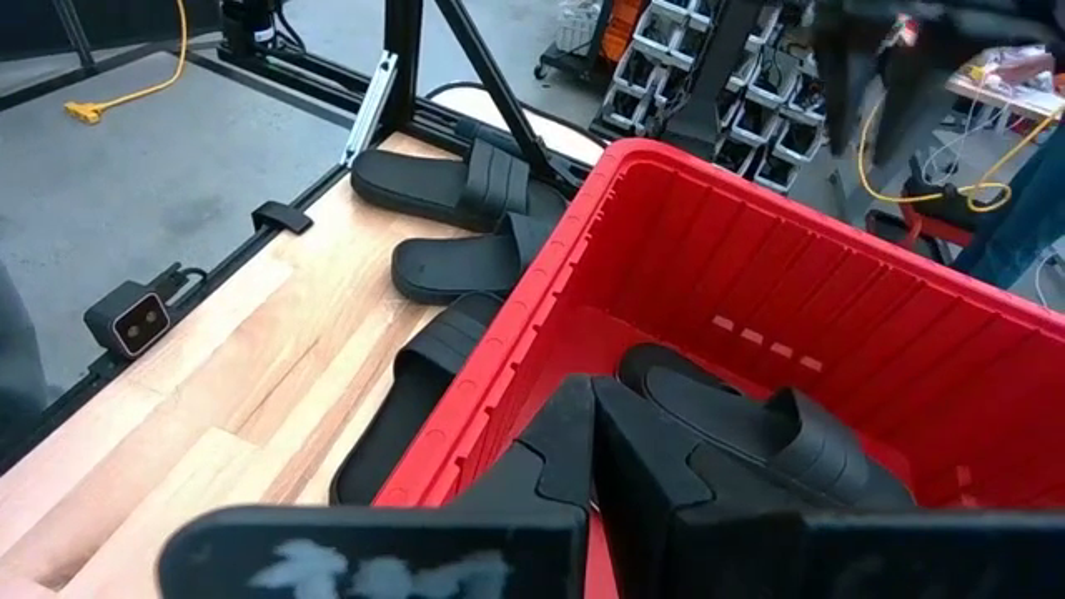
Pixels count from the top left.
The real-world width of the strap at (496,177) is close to 2.8 inches.
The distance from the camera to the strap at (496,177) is 24.7 inches.
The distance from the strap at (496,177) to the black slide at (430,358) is 10.6 inches.
